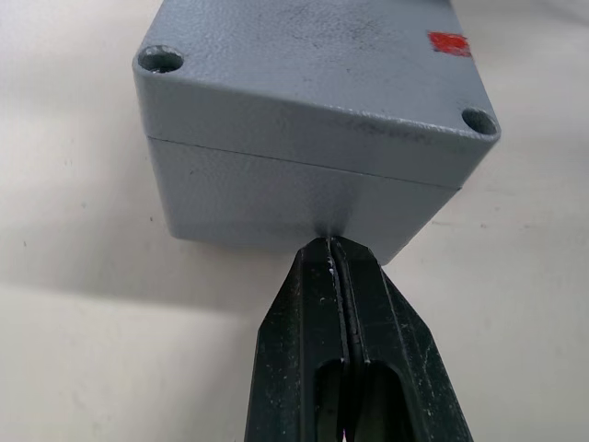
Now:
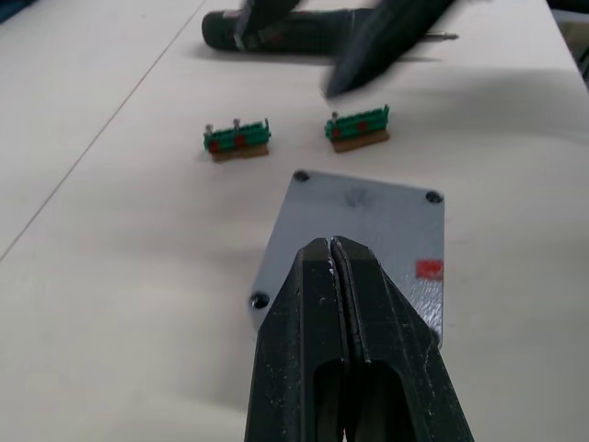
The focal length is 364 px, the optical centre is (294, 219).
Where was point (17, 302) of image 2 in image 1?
out of view
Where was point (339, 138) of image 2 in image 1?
out of view
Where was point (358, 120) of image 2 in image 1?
out of view
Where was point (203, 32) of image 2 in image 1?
out of view
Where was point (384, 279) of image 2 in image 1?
on the gripper
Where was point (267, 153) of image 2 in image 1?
out of view
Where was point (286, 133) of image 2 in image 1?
out of view
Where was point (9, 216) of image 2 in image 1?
out of view
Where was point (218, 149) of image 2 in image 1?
out of view
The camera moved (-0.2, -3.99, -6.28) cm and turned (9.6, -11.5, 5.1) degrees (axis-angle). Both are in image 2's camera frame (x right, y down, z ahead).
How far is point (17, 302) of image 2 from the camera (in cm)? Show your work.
Match in image 1: out of view, so can't triangulate
Depth by eye ≈ 19.6 cm
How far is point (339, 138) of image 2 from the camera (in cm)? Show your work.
Match in image 1: out of view, so can't triangulate
Depth by eye ≈ 25.9 cm
